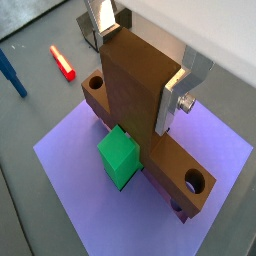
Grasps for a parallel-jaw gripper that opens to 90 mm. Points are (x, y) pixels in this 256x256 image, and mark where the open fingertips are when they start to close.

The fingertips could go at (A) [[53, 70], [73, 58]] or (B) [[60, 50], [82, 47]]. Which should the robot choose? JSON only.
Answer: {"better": "A", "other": "misses"}

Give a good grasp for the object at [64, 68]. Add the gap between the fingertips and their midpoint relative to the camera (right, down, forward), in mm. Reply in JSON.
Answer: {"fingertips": [[54, 69], [71, 57]], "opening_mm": 46, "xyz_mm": [-154, -121, 385]}

